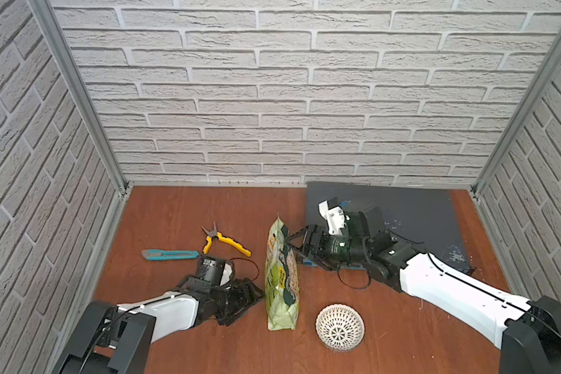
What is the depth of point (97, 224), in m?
1.13
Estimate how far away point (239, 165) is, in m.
1.21
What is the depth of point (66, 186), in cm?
96.0
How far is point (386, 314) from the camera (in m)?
0.96
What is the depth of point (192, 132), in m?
1.12
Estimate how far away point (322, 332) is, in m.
0.90
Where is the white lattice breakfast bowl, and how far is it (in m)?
(339, 327), 0.915 m
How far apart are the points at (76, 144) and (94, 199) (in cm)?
17.5
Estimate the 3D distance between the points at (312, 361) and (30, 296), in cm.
64.5
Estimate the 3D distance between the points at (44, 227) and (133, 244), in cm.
25.5
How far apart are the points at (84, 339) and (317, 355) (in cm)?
55.3
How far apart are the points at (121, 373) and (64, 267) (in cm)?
62.3
